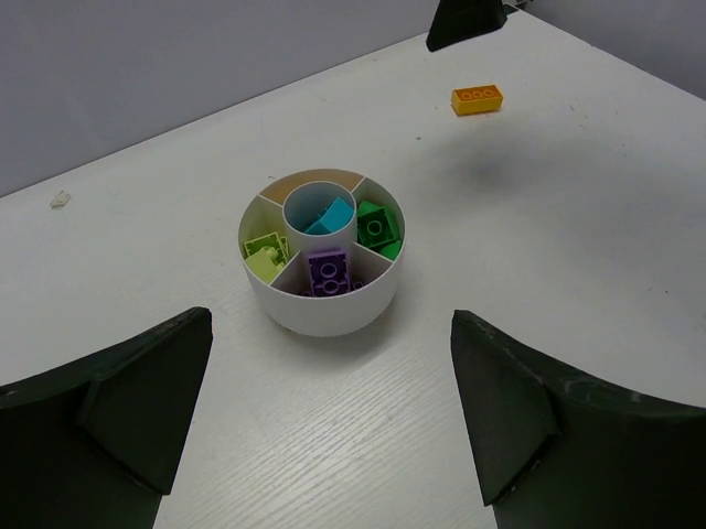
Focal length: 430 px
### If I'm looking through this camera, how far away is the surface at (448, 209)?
0.514 meters

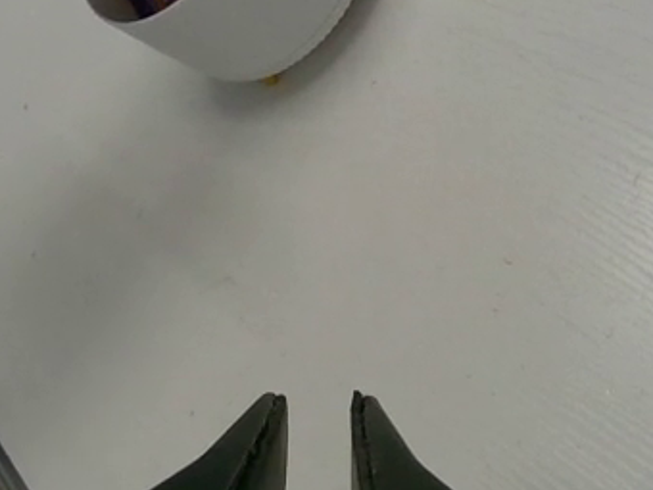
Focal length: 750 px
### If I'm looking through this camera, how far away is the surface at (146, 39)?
0.393 meters

